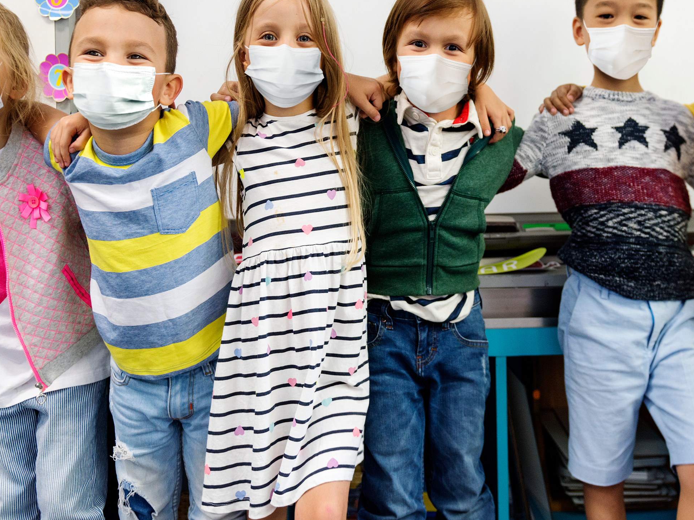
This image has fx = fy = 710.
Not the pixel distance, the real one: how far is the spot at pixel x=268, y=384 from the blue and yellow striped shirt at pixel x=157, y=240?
25.0 cm.
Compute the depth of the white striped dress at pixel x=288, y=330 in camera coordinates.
98.9 cm.
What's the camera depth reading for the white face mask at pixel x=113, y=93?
94.8 cm.
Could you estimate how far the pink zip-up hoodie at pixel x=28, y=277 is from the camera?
103.8 cm.
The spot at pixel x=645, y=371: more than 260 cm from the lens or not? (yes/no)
No.
